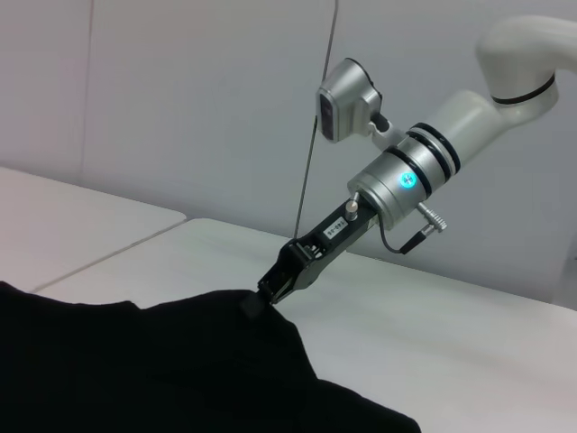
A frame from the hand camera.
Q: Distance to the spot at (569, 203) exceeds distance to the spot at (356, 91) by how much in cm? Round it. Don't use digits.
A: twenty-five centimetres
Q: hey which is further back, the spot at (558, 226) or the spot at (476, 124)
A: the spot at (558, 226)
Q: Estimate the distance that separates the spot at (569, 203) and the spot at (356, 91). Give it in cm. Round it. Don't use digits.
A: forty-three centimetres
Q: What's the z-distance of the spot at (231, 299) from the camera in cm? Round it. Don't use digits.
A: fifty-five centimetres
